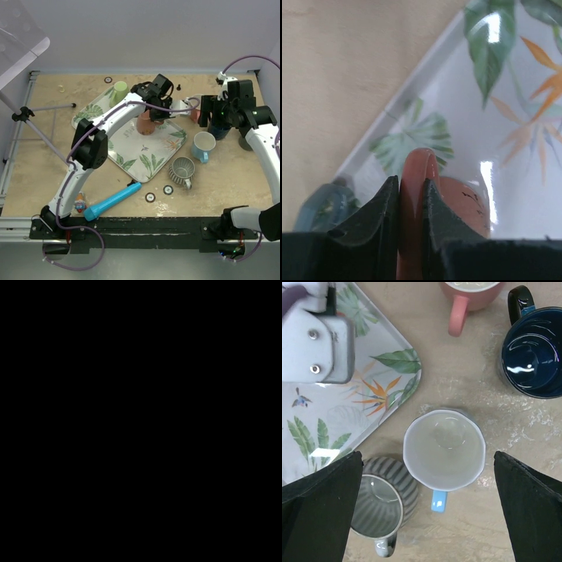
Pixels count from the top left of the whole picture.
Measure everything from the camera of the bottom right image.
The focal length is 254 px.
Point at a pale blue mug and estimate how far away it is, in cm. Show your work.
Position in the image: (444, 450)
Edge pixels: (422, 415), (465, 486)
Size in the image = sqrt((465 - 422)^2 + (486 - 415)^2) = 83 px
Real size ≈ 8.2 cm
Depth = focal length * real size / size in the image = 254 * 8.2 / 83 = 25.1 cm
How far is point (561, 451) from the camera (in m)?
0.341
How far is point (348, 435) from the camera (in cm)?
37.5
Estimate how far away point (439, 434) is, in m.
0.271
